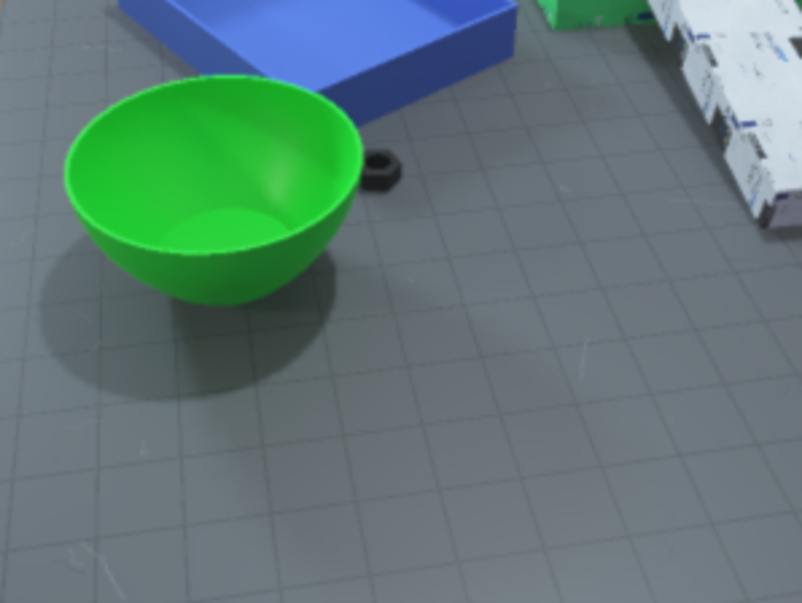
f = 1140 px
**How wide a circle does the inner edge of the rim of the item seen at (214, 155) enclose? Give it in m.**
about 0.094 meters

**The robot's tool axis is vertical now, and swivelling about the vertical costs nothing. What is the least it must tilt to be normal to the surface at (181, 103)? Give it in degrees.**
about 77°

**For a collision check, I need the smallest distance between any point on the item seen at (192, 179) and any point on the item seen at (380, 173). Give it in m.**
about 0.028 meters

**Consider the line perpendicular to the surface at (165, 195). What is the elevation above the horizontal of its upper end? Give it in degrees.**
about 38°

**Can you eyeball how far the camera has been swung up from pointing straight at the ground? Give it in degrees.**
about 46°

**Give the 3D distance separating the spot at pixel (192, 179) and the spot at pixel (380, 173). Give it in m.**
about 0.071 meters

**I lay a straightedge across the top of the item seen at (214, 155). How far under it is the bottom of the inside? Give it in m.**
about 0.043 meters

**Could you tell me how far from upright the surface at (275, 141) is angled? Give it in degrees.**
about 28°

